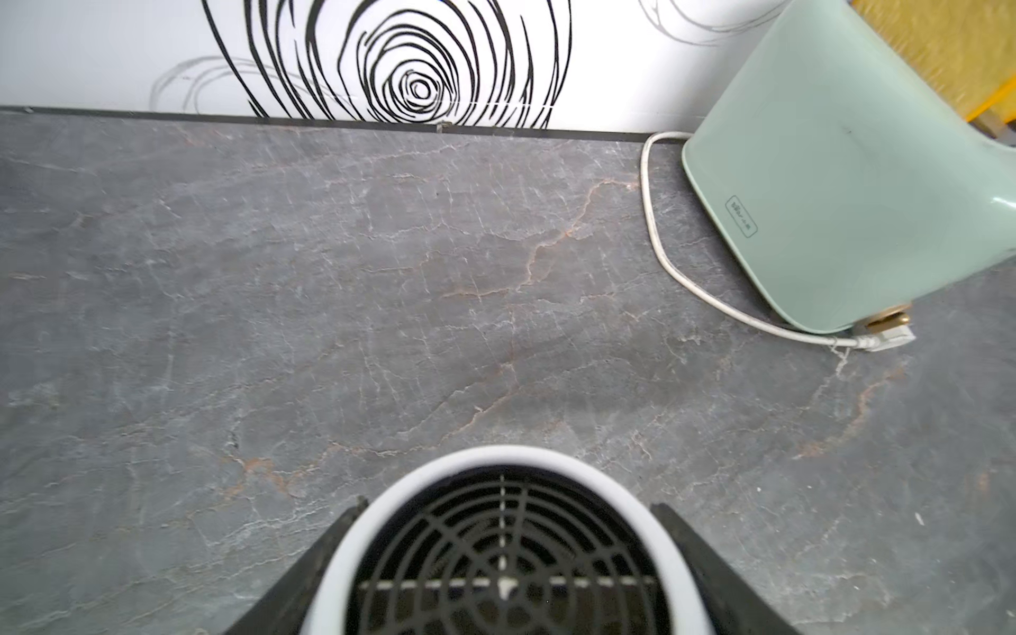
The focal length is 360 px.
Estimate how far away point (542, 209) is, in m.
0.348
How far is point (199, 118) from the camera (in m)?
0.336
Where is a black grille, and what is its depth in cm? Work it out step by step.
Pixel: (506, 552)
Edges: (368, 550), (644, 550)
Size in pixels = 644 - 368 = 276 px
Physical size: about 5.4 cm
Depth = focal length * physical size / size in pixels = 360 * 5.4 / 276 = 7.0 cm
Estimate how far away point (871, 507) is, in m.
0.289
